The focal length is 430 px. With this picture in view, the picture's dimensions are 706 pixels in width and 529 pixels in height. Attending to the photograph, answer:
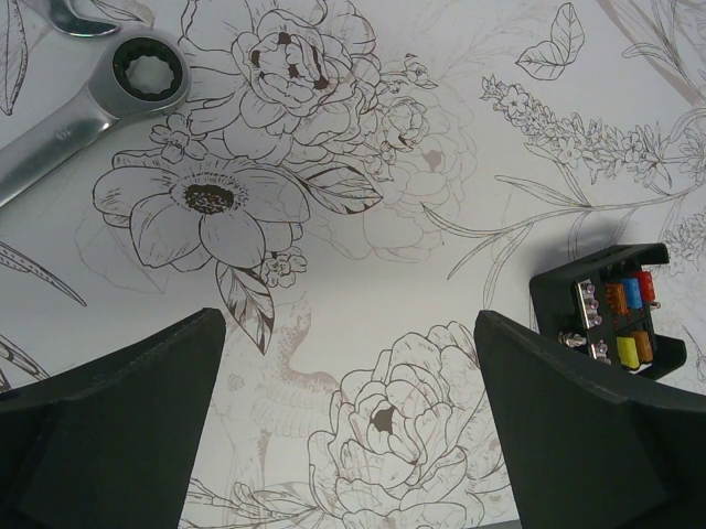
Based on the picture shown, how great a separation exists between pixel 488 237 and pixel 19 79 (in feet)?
0.823

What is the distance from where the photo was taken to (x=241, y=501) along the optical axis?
220 mm

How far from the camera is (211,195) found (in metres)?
0.213

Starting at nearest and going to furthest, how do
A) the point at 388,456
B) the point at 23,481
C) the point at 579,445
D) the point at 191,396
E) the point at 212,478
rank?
the point at 23,481, the point at 579,445, the point at 191,396, the point at 212,478, the point at 388,456

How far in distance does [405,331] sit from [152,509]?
17.1 cm

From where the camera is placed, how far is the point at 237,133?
0.216m

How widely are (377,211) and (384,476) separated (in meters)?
0.152

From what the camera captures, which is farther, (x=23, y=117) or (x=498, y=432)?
(x=23, y=117)

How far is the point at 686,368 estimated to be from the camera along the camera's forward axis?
13.20 inches

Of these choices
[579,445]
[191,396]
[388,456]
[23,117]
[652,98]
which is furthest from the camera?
[652,98]

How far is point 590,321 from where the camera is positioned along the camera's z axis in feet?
0.871

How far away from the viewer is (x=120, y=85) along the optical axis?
18.7 cm

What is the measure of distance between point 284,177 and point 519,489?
0.173 metres

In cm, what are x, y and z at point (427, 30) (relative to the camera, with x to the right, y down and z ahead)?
(4.3, -13.9, 25.2)

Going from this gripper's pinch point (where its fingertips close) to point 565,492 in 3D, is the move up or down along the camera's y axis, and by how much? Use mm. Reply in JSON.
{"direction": "down", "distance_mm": 29}

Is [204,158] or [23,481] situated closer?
[23,481]

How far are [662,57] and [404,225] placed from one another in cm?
25.3

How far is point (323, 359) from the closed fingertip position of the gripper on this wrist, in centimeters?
9.1

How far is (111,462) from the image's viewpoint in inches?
3.19

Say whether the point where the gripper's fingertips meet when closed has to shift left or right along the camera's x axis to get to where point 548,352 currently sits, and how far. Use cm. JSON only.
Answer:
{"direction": "right", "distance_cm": 5.3}

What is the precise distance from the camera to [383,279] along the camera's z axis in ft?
0.804

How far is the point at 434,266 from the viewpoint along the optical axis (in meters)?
0.256

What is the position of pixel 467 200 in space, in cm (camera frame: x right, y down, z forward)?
(6.9, -4.0, 26.3)

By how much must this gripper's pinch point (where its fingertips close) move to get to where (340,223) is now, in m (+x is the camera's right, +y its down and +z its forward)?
(-0.001, -0.041, 0.086)

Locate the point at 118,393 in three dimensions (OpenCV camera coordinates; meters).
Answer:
(-0.046, 0.025, 0.083)

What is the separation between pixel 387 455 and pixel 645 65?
1.084 ft
